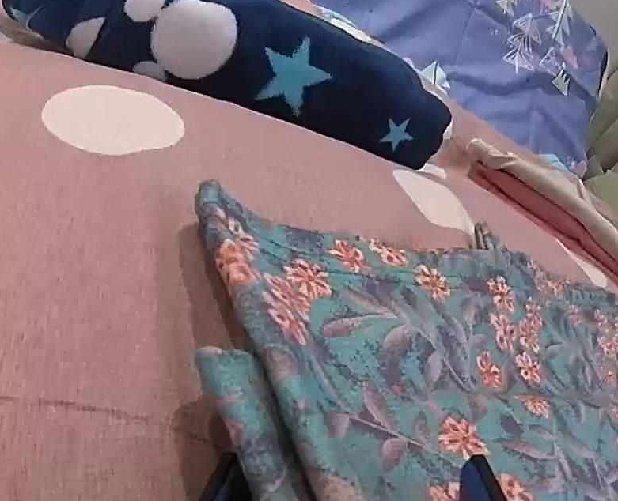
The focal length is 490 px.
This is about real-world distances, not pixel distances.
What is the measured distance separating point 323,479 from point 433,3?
42.68 inches

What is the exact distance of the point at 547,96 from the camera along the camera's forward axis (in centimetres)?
113.7

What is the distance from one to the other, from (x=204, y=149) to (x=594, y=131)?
1.679 m

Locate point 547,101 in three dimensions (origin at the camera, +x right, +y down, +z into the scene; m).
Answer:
(0.607, -0.419, 1.140)

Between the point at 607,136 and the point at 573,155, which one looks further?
the point at 607,136

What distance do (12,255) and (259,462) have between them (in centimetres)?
9.3

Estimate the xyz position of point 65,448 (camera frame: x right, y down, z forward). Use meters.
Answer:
(-0.055, 0.041, 0.092)

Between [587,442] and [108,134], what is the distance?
247 millimetres

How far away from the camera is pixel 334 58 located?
0.353 meters

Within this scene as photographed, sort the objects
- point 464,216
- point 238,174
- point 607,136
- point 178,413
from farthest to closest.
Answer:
point 607,136
point 464,216
point 238,174
point 178,413

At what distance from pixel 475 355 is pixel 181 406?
120mm

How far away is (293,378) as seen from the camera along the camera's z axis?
0.117 m

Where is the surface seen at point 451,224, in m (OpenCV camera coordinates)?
(0.086, -0.018, 0.292)

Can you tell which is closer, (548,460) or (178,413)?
(178,413)

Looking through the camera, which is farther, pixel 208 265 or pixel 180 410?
pixel 208 265

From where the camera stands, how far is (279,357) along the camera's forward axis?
121 mm

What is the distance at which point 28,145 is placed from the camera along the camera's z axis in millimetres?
164

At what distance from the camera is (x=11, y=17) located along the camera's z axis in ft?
0.956

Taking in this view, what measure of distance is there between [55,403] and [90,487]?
22mm

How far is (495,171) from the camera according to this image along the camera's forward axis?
0.597 metres

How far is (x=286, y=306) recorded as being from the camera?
14.2 centimetres

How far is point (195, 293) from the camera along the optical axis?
0.147m

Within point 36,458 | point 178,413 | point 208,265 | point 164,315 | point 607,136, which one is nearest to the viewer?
point 36,458
